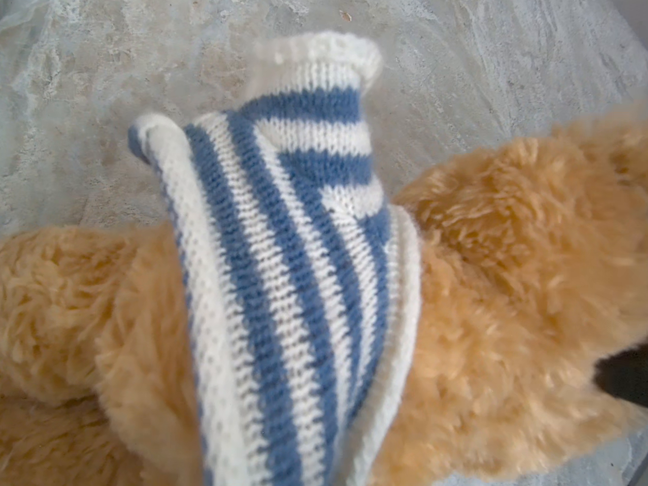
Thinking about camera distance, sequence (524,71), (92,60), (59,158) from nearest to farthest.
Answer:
(59,158) < (92,60) < (524,71)

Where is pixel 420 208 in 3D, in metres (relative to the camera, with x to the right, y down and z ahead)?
(0.031, -0.010, 0.126)

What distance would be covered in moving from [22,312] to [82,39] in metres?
0.205

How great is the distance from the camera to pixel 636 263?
0.366 feet

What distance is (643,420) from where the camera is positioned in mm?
132

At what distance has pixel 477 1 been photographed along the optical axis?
14.88 inches

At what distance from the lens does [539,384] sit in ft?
0.374

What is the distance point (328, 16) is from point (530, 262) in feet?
0.868

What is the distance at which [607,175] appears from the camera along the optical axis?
122 mm

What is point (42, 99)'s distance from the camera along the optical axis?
0.621 feet

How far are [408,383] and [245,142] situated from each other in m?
0.076

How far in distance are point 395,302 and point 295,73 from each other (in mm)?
62

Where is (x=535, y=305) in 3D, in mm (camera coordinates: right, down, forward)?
(58, 17, 108)

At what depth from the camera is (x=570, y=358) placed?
0.361ft

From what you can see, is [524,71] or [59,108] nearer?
[59,108]

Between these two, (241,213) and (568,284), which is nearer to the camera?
(241,213)

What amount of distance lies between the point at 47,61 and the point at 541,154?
0.262 metres

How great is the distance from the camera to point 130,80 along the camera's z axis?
21.5 cm

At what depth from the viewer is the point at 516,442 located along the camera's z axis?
0.402 feet

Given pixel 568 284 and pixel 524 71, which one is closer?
pixel 568 284

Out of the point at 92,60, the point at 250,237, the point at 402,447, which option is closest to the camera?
the point at 250,237

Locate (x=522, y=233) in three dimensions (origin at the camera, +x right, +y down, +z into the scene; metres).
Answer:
(0.055, -0.002, 0.110)

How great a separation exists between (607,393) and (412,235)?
0.078m
